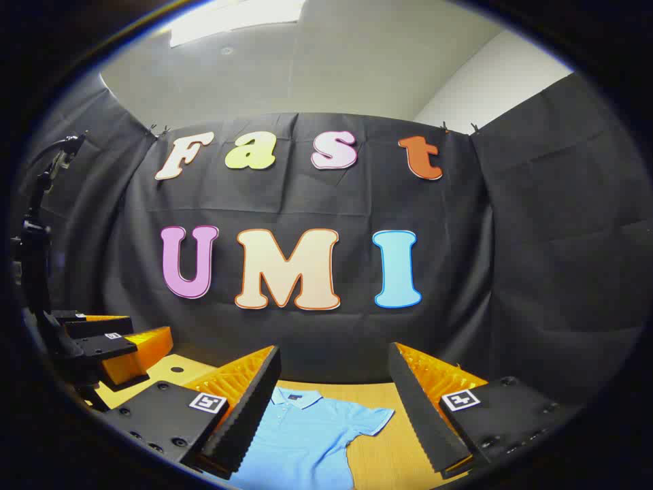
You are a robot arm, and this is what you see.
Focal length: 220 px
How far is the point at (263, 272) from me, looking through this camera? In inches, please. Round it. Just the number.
27
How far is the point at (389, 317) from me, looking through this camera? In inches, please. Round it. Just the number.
27
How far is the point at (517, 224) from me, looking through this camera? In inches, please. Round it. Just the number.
26
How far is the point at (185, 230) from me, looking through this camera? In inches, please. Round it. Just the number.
26
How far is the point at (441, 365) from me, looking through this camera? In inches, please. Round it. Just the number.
4
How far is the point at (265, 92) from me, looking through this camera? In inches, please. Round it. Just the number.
67
